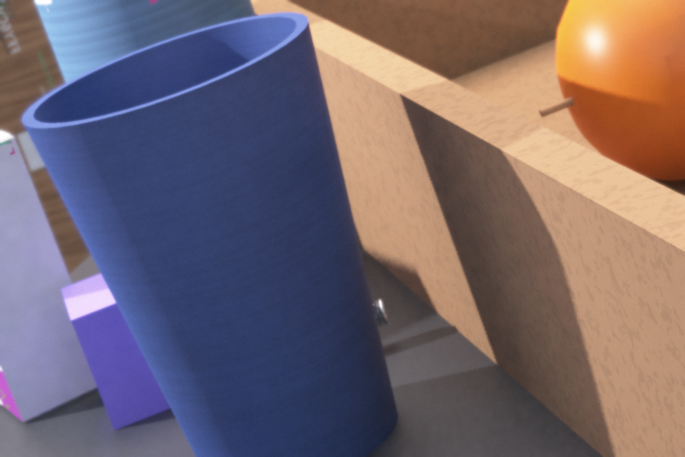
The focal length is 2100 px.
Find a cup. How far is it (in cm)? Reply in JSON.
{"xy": [227, 236], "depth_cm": 48.9}
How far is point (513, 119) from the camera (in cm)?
47.7
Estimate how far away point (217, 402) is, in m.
0.508
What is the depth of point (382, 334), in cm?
59.8
